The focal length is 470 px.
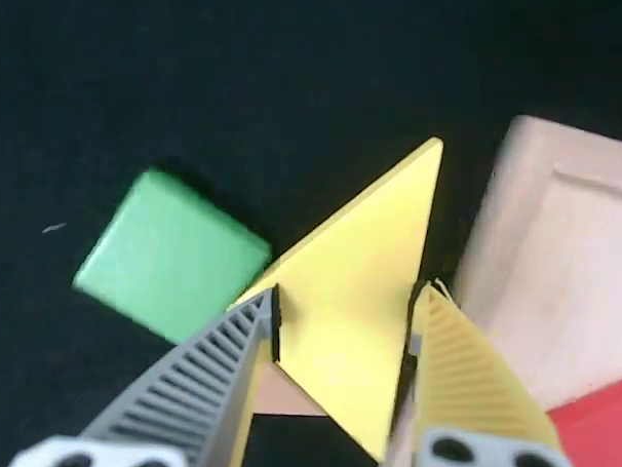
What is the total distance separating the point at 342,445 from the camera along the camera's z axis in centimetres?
15.4

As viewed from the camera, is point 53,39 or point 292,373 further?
point 292,373

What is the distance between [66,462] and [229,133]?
7.8 centimetres

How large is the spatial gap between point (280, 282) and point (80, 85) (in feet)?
0.234

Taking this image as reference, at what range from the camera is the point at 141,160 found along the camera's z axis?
0.122m

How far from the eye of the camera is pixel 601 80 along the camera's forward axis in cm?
11.6

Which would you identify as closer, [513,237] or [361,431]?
[513,237]

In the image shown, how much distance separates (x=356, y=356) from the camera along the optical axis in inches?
5.46

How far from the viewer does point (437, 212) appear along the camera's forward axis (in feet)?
0.426

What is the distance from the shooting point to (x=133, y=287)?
12.7cm

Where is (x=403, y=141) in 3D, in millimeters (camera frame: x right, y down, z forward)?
(24, -24, 120)

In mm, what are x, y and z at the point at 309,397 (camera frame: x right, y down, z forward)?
(-1, 52, 147)

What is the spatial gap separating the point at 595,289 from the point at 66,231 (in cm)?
14.8

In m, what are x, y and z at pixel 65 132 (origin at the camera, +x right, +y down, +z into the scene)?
(-0.062, -0.026, 0.118)

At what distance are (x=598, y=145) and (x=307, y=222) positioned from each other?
0.246 ft

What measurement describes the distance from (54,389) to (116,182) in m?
0.069

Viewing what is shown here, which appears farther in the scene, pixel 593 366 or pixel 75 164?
pixel 593 366

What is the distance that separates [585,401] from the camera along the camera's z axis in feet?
0.479

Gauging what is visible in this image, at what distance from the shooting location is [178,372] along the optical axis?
9.4 cm

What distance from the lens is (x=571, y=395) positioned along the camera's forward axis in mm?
147
